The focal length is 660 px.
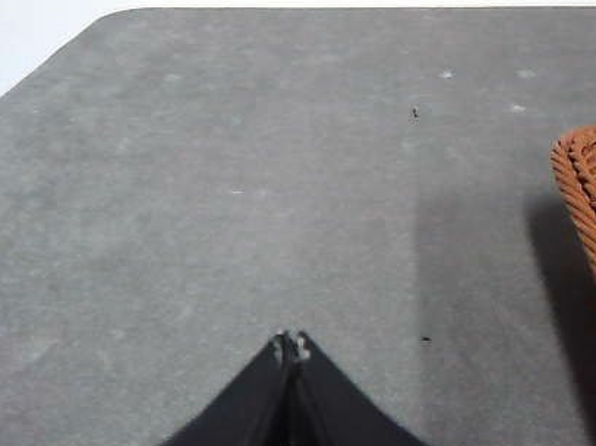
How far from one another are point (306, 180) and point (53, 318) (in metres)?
0.18

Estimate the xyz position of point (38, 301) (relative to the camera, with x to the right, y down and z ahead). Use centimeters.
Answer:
(-13.1, 4.0, 33.6)

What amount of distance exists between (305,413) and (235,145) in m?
0.38

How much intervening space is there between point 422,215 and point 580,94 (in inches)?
8.61

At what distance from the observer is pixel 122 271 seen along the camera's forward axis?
35.5 cm

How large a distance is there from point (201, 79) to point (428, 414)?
0.39m

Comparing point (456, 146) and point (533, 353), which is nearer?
point (533, 353)

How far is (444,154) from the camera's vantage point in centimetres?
44.9

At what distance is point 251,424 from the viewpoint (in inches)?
3.60

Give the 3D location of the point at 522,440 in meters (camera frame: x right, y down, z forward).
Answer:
(0.086, 0.084, 0.258)

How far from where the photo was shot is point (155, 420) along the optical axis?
271 millimetres

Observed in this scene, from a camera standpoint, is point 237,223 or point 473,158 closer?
point 237,223

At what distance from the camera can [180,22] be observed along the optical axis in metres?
0.73

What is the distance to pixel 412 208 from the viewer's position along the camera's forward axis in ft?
1.30

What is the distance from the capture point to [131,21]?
2.443ft

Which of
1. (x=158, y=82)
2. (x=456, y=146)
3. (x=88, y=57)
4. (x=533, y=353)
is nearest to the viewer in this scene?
(x=533, y=353)

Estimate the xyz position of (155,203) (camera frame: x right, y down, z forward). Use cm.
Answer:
(-8.8, -1.2, 41.0)

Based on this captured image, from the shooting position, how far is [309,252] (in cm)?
36.4

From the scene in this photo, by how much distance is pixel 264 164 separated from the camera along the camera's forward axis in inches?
17.57

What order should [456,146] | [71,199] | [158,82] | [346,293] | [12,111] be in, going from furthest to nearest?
[158,82] → [12,111] → [456,146] → [71,199] → [346,293]

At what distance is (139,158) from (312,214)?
5.56 inches

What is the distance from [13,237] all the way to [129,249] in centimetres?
7.2

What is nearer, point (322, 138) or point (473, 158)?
point (473, 158)
